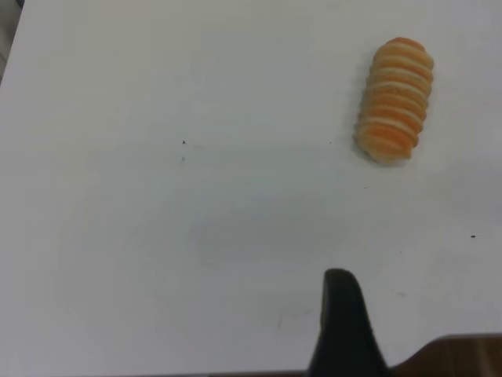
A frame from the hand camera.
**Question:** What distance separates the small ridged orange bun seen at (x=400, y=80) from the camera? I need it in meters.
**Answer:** That's 0.479 m.

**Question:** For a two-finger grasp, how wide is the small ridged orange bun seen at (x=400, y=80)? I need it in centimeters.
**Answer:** Just about 6.2 cm.

